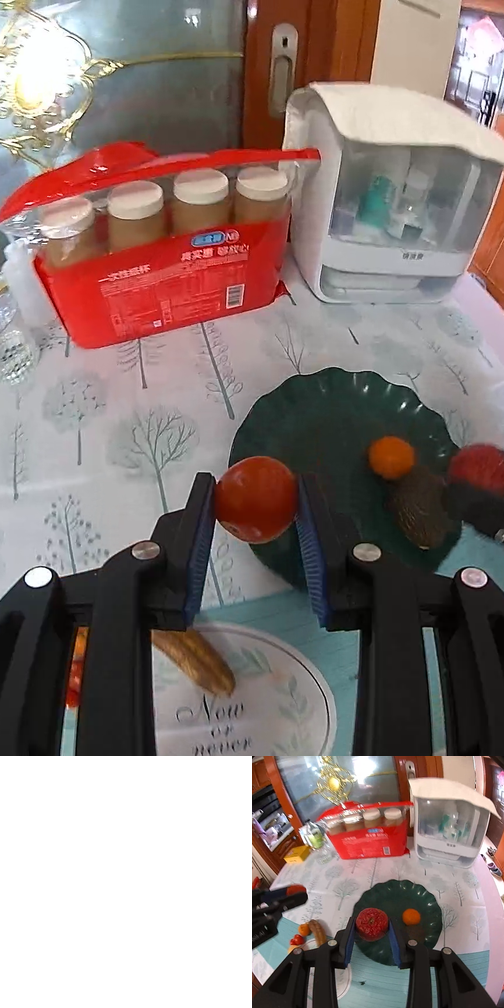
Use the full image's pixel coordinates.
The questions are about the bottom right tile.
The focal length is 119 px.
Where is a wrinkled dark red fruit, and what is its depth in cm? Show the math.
Pixel: (372, 924)
Edges: (372, 907), (372, 941)
Size in the image = 941 - 907 = 34 px
Physical size: about 3.2 cm
Distance = focal length * physical size / size in the image = 119 * 3.2 / 34 = 11.2 cm
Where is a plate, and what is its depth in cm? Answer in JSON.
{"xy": [390, 891], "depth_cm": 34.9}
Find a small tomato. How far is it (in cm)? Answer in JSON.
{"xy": [297, 939], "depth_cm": 29.6}
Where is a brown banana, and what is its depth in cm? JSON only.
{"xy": [317, 930], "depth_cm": 29.7}
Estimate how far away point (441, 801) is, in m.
0.229
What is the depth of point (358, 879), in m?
0.423
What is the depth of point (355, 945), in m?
0.291
